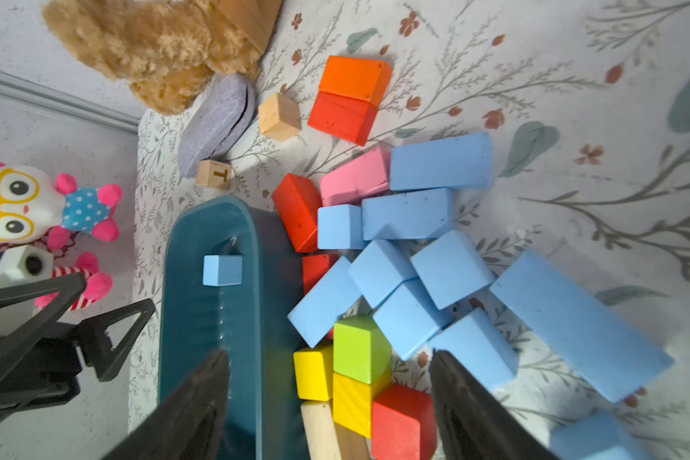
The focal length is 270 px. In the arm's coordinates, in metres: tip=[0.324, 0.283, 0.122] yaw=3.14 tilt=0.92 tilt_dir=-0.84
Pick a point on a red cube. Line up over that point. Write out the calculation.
Red cube: pixel (403, 438)
Where the gripper would land: (421, 329)
Gap right in the image: about -0.014 m
Gap up in the image: about -0.057 m
Image right, in the arm's axes = (cos(yaw), sin(yaw)) = (cos(3.14), sin(3.14)) = (-1.000, 0.002)
Image up, in the arm's axes = (-sin(yaw), cos(yaw)) = (-0.002, -1.000)
Move = gap right * image right + gap up * image up = -0.014 * (-1.000, 0.002) + (-0.057) * (-0.002, -1.000) = (0.014, 0.057) m
Target = tip + move = (0.324, 0.283) + (0.014, 0.057) = (0.338, 0.340) m
Length of the move = sqrt(0.014^2 + 0.057^2) = 0.059 m
Lined up before moving (within 0.02 m)? 0.059 >= 0.02, so no
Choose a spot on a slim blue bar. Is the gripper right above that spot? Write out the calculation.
Slim blue bar: pixel (608, 351)
Where the gripper would land: (421, 329)
Gap right in the image: about 0.075 m
Gap up in the image: about -0.001 m
Image right, in the arm's axes = (cos(yaw), sin(yaw)) = (cos(3.14), sin(3.14)) = (-1.000, 0.002)
Image up, in the arm's axes = (-sin(yaw), cos(yaw)) = (-0.002, -1.000)
Move = gap right * image right + gap up * image up = 0.075 * (-1.000, 0.002) + (-0.001) * (-0.002, -1.000) = (-0.075, 0.001) m
Target = tip + move = (0.324, 0.283) + (-0.075, 0.001) = (0.249, 0.284) m
Length of the move = sqrt((-0.075)^2 + 0.001^2) = 0.075 m
Lined up (within 0.02 m)? 0.075 >= 0.02, so no
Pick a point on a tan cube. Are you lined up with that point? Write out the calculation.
Tan cube: pixel (277, 112)
Where the gripper would land: (421, 329)
Gap right in the image: about -0.126 m
Gap up in the image: about 0.164 m
Image right, in the arm's axes = (cos(yaw), sin(yaw)) = (cos(3.14), sin(3.14)) = (-1.000, 0.002)
Image up, in the arm's axes = (-sin(yaw), cos(yaw)) = (-0.002, -1.000)
Move = gap right * image right + gap up * image up = -0.126 * (-1.000, 0.002) + 0.164 * (-0.002, -1.000) = (0.126, -0.164) m
Target = tip + move = (0.324, 0.283) + (0.126, -0.164) = (0.450, 0.119) m
Length of the move = sqrt(0.126^2 + (-0.164)^2) = 0.207 m
Lined up (within 0.02 m)? 0.207 >= 0.02, so no
